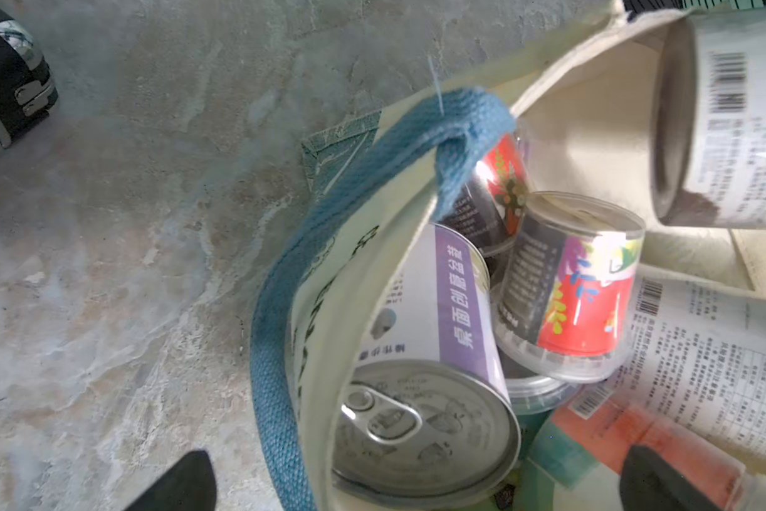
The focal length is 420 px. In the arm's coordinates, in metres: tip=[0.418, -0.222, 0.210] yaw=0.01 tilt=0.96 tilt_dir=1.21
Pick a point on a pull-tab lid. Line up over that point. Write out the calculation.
Pull-tab lid: pixel (429, 426)
Going straight down, the gripper lands at: (269, 430)
Error right in the image ≈ 0.027 m
Error up in the image ≈ 0.006 m
Image right, in the arm's axes = (cos(yaw), sin(yaw)) = (cos(0.01), sin(0.01)) = (1.000, 0.010)
Image up, in the arm's axes = (-sin(yaw), cos(yaw)) = (-0.010, 1.000)
Move = error right × image right + error up × image up = 0.027 × (1.000, 0.010) + 0.006 × (-0.010, 1.000) = (0.027, 0.006) m
Goal = tip + move = (0.418, -0.222) + (0.027, 0.006) = (0.445, -0.216) m
Distance to move = √(0.027² + 0.006²) = 0.028 m
Lined up to begin with (within 0.02 m)? 0.028 ≥ 0.02, so no
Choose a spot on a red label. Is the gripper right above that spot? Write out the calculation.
Red label: pixel (573, 288)
Going straight down, the gripper lands at: (269, 430)
Error right in the image ≈ 0.093 m
Error up in the image ≈ 0.055 m
Image right, in the arm's axes = (cos(yaw), sin(yaw)) = (cos(0.01), sin(0.01)) = (1.000, 0.010)
Image up, in the arm's axes = (-sin(yaw), cos(yaw)) = (-0.010, 1.000)
Move = error right × image right + error up × image up = 0.093 × (1.000, 0.010) + 0.055 × (-0.010, 1.000) = (0.092, 0.056) m
Goal = tip + move = (0.418, -0.222) + (0.092, 0.056) = (0.510, -0.166) m
Distance to move = √(0.092² + 0.056²) = 0.108 m
Lined up (within 0.02 m)? 0.108 ≥ 0.02, so no
